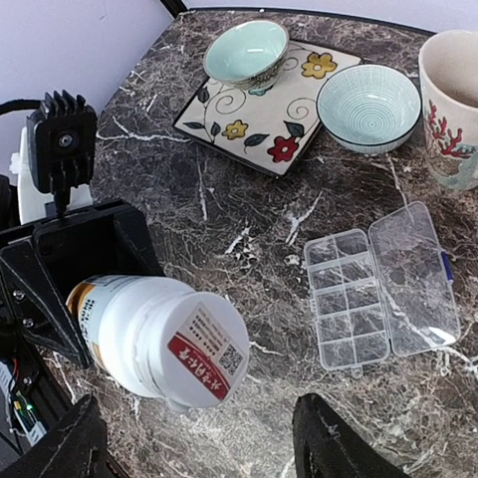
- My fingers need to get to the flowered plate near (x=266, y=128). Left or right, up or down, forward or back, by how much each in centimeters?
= 8.3 right, 3.7 up, 36.7 forward
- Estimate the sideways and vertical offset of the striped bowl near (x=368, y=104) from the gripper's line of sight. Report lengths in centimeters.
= 19.0 right, 8.2 up
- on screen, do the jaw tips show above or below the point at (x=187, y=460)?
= above
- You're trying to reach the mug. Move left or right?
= right
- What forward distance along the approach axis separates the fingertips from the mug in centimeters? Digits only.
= 18.6
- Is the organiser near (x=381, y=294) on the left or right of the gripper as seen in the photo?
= right
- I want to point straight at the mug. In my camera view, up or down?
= up
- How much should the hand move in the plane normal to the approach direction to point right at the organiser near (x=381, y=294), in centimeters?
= 17.2 right, 8.3 down
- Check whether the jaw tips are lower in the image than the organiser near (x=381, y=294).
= yes
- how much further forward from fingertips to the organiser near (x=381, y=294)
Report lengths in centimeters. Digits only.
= 17.7
